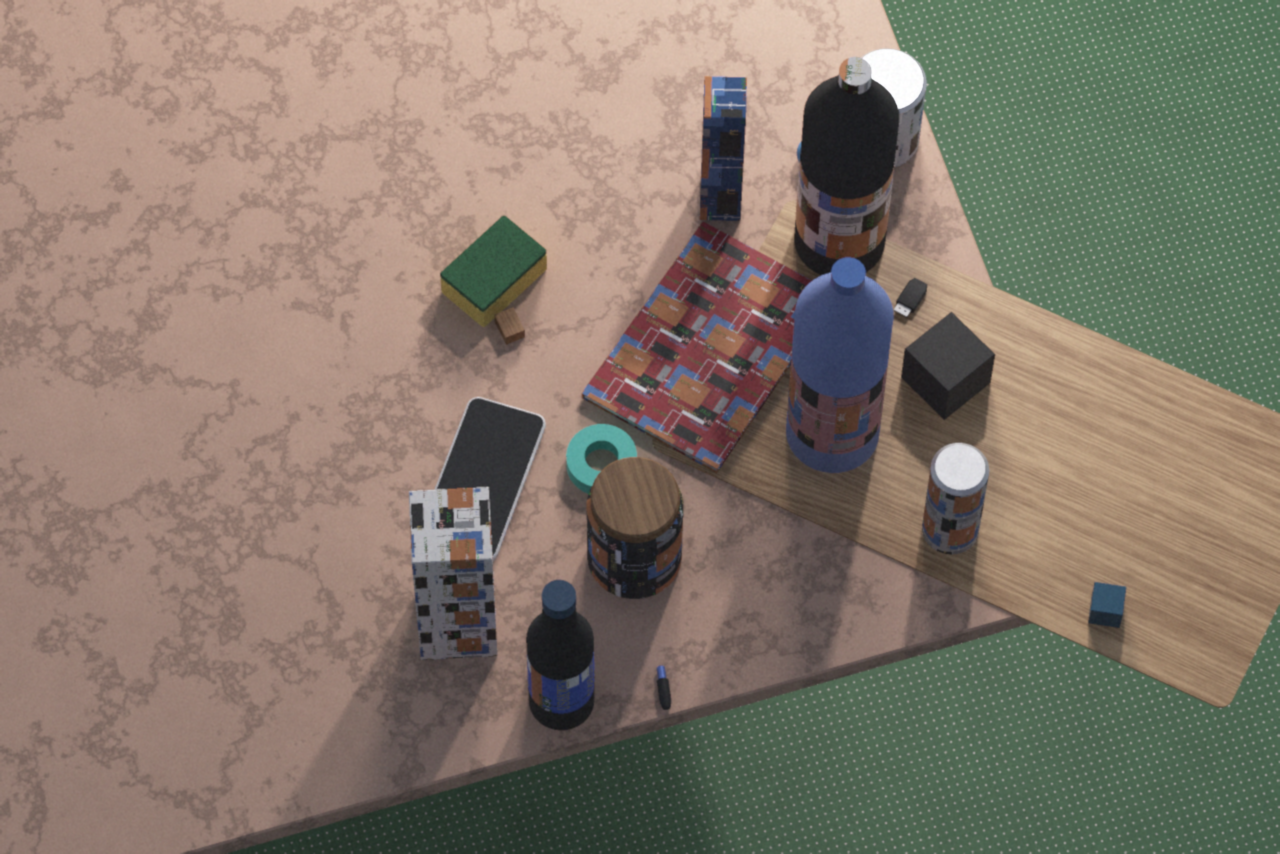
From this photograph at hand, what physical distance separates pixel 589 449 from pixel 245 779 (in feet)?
1.481

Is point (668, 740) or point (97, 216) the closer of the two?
point (97, 216)

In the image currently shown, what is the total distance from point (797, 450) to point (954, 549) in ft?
0.577

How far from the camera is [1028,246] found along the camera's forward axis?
208.82 inches

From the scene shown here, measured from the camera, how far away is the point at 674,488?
4.010 m

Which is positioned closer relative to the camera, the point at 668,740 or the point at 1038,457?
the point at 1038,457

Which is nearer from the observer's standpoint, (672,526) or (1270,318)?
(672,526)

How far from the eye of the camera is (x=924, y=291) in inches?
166.88

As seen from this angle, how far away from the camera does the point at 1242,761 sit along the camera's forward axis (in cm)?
501.0

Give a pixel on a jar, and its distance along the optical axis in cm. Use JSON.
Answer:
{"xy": [634, 528], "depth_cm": 399.1}

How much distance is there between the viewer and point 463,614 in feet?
13.098

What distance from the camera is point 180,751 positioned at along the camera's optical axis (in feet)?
13.242

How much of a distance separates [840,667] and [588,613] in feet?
0.777

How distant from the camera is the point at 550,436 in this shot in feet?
13.718

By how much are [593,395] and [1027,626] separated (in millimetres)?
1052

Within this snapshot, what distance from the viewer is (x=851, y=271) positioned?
3905 mm

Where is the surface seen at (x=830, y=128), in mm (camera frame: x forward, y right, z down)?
(4037, 173, -271)

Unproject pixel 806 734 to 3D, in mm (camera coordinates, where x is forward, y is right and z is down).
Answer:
(5021, 188, 347)

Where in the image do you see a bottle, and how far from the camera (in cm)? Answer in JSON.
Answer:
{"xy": [846, 169], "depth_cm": 406.7}
